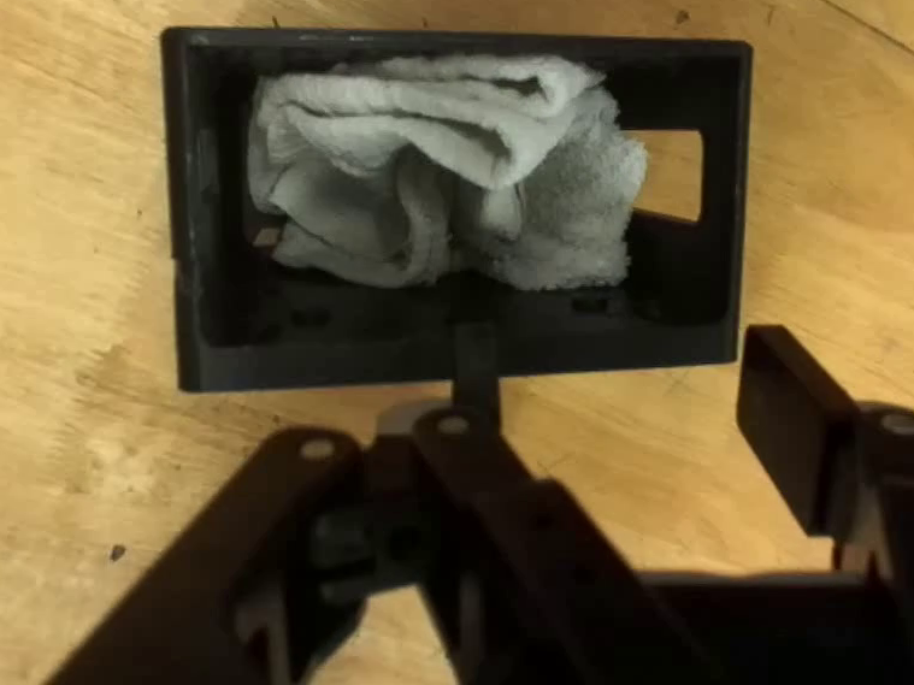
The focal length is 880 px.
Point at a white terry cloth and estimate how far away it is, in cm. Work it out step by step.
Location: (408, 175)
Edges: (248, 172), (644, 172)
Span in the image = 644 - 248 = 396 px
Real span ≈ 11.2 cm
Depth = focal length * real span / span in the image = 880 * 11.2 / 396 = 24.9 cm
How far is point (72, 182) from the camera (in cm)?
30.6
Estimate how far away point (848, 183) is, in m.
0.369
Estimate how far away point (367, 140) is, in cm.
21.5
